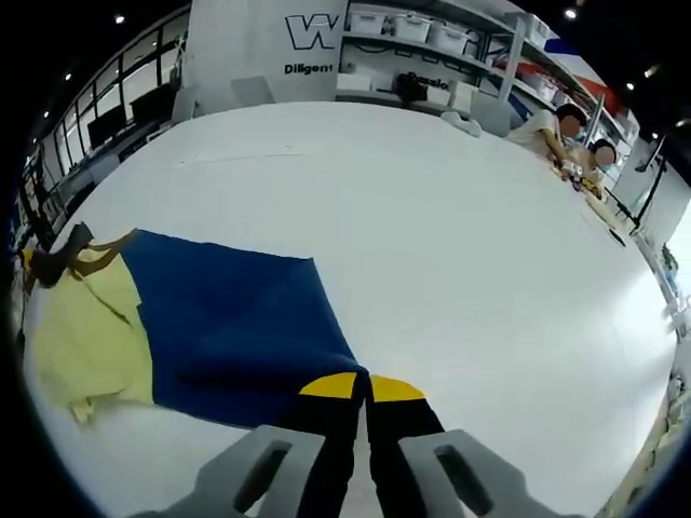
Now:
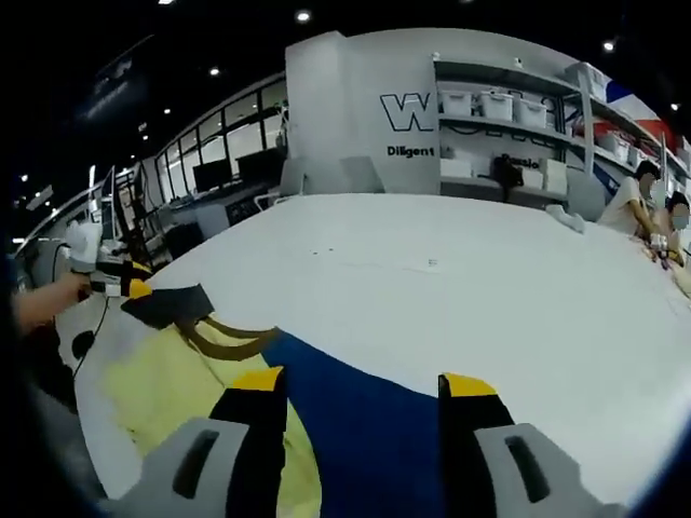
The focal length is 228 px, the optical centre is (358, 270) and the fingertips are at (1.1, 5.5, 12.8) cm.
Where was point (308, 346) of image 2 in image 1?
[162, 236]
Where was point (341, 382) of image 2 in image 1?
[195, 260]
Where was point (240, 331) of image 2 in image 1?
[108, 244]
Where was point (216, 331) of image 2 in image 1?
[91, 252]
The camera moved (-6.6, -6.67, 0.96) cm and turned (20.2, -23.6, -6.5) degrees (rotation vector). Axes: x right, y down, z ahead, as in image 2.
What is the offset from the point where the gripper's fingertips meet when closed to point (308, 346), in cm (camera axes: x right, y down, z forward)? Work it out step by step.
Match in image 1: (162, 236)
Lens distortion: too large to triangulate
Estimated depth ≈ 24.4 cm
Right of the camera ≈ -5.6 cm
Down from the camera ≈ 8.6 cm
From the fingertips = (right, down, depth) - fingertips = (-5.6, 8.6, 24.4) - (1.1, 5.5, 12.8) = (-6.7, 3.1, 11.6) cm
Is that point where the fingertips would close? no
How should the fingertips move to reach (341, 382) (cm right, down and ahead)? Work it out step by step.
Match in image 1: (195, 260)
Lens distortion: too large to triangulate
Estimated depth ≈ 19.8 cm
Right of the camera ≈ -1.6 cm
Down from the camera ≈ 10.7 cm
From the fingertips = (right, down, depth) - fingertips = (-1.6, 10.7, 19.8) - (1.1, 5.5, 12.8) = (-2.7, 5.2, 7.0) cm
Is that point where the fingertips would close? no
